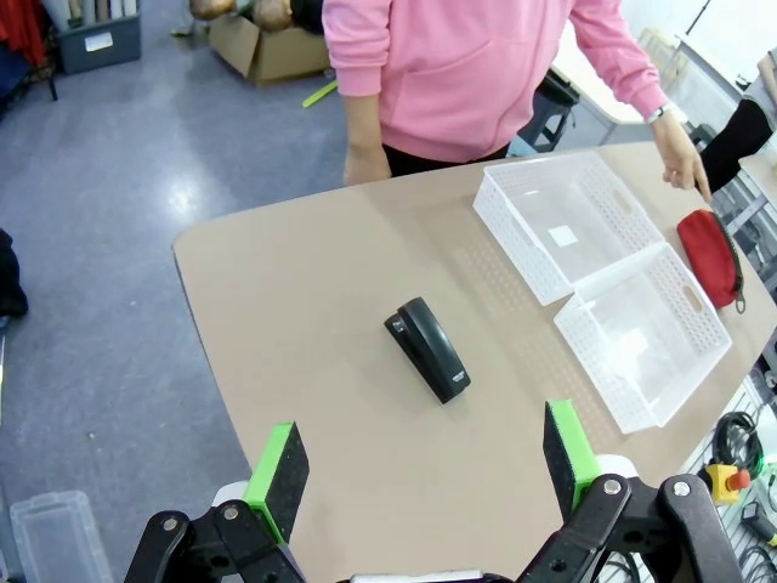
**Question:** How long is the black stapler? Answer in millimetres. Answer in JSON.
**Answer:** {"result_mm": 112}

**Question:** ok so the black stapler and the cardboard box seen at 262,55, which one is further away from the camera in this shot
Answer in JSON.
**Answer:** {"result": "cardboard box"}

